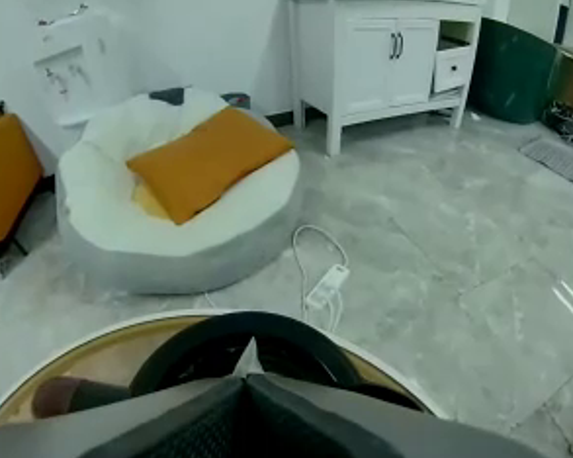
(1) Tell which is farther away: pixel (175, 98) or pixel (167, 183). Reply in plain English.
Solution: Out of pixel (175, 98) and pixel (167, 183), the one further from the camera is pixel (175, 98).
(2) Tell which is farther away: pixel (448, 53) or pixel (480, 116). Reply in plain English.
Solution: Out of pixel (448, 53) and pixel (480, 116), the one further from the camera is pixel (480, 116).
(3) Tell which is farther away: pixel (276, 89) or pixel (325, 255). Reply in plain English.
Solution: Out of pixel (276, 89) and pixel (325, 255), the one further from the camera is pixel (276, 89).
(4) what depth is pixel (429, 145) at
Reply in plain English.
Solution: From the viewpoint of this photo, pixel (429, 145) is 1.54 meters away.
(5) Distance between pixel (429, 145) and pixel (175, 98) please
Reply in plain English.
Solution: A string stretched from pixel (429, 145) to pixel (175, 98) would measure 1.33 meters.
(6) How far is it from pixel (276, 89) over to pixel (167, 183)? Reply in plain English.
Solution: The segment joining pixel (276, 89) and pixel (167, 183) has a length of 1.01 meters.
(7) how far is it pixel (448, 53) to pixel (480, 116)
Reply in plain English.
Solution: Pixel (480, 116) lies at a distance from pixel (448, 53) of about 0.72 meters.
